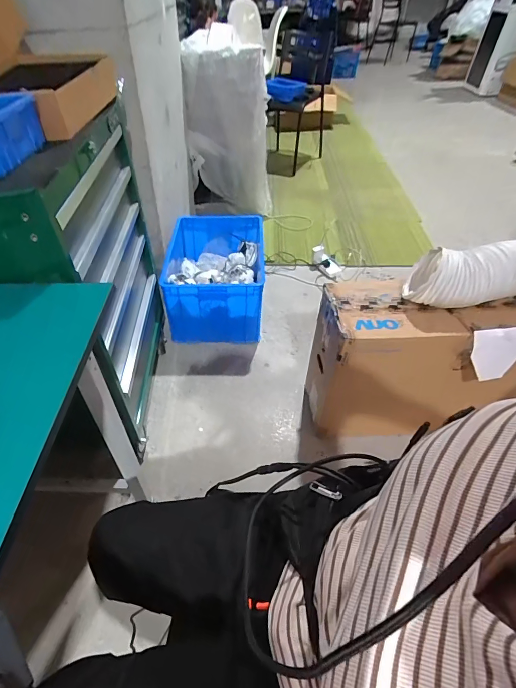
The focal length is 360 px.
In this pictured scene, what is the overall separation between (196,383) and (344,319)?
674 millimetres

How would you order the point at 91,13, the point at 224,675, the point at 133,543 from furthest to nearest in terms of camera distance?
the point at 91,13
the point at 133,543
the point at 224,675

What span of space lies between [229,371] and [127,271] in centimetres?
55.1

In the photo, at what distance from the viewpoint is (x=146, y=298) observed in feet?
4.569

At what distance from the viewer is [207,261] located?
192.2cm

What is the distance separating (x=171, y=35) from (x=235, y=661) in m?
2.241

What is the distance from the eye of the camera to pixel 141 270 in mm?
1332

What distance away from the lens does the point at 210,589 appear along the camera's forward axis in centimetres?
45.9

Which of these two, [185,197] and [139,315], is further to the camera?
[185,197]

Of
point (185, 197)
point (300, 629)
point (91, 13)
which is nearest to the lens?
point (300, 629)

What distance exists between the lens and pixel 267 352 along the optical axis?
1.611 metres

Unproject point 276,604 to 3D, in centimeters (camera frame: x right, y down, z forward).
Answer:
(1.8, 27.8, 35.9)

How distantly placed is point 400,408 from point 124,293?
1.025 m

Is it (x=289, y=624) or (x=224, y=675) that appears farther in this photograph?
(x=224, y=675)

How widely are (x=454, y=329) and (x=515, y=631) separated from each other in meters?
0.940

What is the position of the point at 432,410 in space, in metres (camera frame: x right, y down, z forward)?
(0.550, 0.227, 1.225)

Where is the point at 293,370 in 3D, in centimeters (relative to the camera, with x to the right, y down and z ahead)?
(13.5, 12.2, 154.4)

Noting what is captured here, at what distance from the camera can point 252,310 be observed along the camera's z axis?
154.4 cm

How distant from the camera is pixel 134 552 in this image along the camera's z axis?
0.499 meters

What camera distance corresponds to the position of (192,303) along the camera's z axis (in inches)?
58.26

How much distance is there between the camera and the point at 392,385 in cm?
114.7

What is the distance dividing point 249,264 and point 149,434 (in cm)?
94.9

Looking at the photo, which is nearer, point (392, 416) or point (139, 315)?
point (392, 416)
